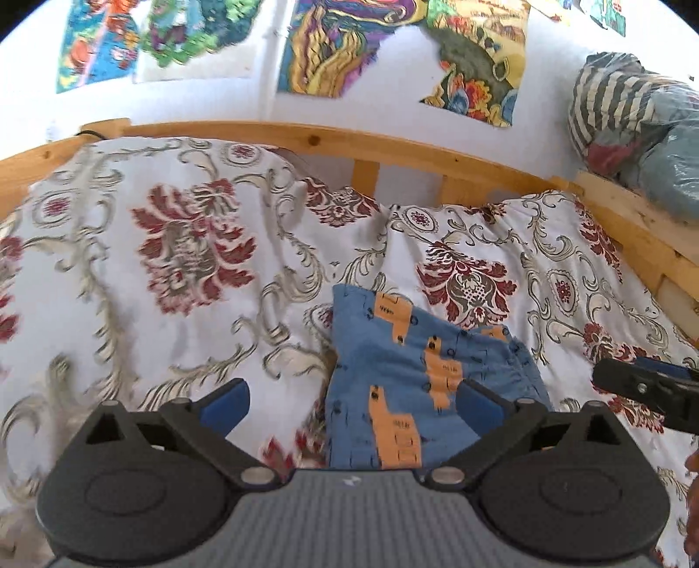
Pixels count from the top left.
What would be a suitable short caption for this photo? Gripper facing folded cloth on a bed
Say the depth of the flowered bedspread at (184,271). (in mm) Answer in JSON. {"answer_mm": 316}
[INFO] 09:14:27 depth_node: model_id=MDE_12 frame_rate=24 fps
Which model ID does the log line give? MDE_12
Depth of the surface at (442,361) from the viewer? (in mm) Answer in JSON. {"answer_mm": 316}
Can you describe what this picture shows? A black gripper points at a folded piece of fabric on a bed with patterned bedding and a wooden frame, with colorful pictures on the wall behind.
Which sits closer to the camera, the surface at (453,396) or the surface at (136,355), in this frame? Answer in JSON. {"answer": "surface at (136,355)"}
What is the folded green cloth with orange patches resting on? The folded cloth is blue rather than green, and it rests on patterned bedding.
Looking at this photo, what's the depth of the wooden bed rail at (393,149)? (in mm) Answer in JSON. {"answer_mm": 577}
